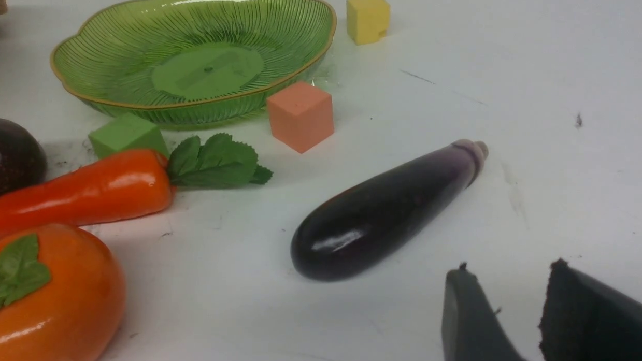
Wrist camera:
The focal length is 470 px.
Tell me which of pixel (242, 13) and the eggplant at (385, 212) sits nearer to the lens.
The eggplant at (385, 212) sits closer.
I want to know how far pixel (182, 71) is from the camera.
Close to 0.454 metres.
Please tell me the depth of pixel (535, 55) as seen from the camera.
0.439 metres or so.
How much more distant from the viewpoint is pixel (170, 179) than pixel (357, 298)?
by 0.050 metres
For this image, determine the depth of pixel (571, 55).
Looks like 0.435 metres.
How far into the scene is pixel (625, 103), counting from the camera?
I'd say 0.374 metres.
